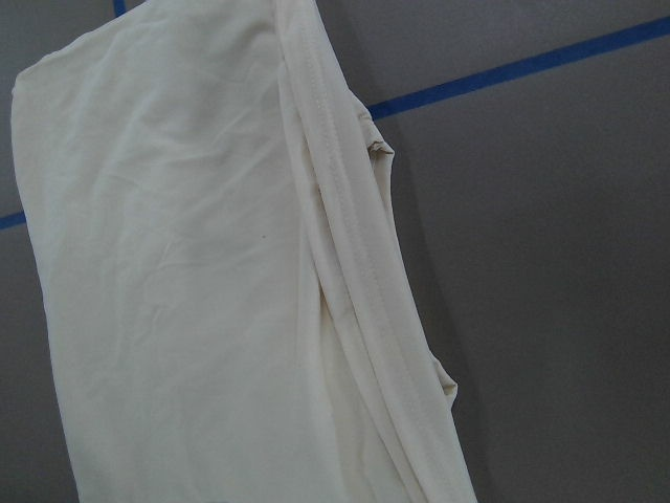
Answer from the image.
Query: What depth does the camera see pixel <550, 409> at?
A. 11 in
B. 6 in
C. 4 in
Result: A
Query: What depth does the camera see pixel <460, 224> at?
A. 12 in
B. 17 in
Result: A
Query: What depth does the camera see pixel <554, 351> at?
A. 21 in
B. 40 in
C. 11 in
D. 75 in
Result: C
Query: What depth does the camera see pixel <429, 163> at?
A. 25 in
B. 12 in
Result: B
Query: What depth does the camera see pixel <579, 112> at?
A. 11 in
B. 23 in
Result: A
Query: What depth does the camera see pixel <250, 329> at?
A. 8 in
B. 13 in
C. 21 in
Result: B
